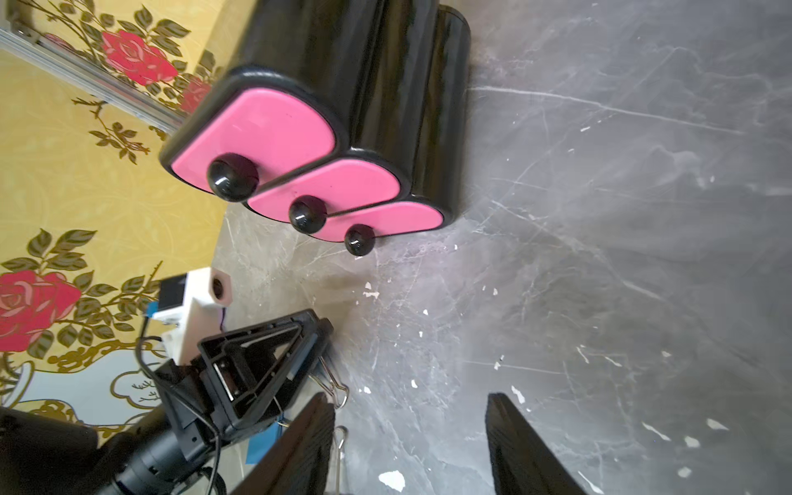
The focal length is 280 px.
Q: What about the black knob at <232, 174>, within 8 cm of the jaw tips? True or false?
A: false
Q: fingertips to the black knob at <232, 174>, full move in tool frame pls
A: 11.4 cm left / 4.7 cm up / 12.0 cm forward
